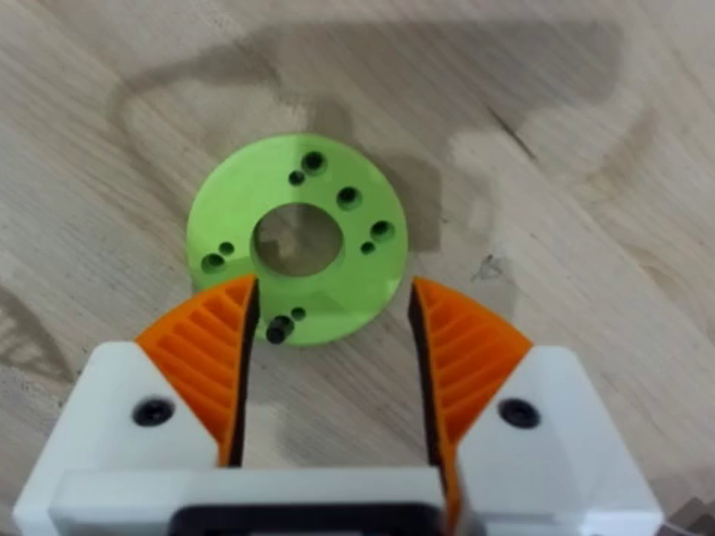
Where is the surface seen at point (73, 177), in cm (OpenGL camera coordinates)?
(-11.7, 3.7, -21.6)

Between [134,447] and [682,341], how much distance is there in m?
0.26

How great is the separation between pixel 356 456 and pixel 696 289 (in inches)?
7.03

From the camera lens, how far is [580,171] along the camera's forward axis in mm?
237

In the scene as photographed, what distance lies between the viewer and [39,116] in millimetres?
207

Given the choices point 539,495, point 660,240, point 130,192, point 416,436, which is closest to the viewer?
point 539,495

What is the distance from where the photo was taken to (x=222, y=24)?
0.20 metres

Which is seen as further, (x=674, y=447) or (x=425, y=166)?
(x=674, y=447)

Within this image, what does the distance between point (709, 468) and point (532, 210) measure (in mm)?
181

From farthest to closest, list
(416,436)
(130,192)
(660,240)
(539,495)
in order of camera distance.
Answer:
(416,436), (660,240), (130,192), (539,495)

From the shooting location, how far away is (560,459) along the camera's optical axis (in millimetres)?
121

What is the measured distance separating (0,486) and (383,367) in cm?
20.1

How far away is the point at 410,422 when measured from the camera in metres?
0.27

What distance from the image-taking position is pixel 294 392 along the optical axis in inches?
10.21

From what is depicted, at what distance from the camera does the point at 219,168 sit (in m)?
0.20

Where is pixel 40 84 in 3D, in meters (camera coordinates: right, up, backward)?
(-0.123, 0.072, -0.203)

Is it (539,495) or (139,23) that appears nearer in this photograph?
(539,495)

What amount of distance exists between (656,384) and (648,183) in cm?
10.3

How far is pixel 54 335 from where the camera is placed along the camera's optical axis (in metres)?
0.24

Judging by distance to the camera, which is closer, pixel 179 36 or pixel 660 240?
pixel 179 36

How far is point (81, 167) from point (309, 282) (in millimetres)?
105

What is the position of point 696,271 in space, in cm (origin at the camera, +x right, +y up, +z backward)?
(15.4, -0.2, -25.9)

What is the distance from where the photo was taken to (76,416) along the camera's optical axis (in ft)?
0.41
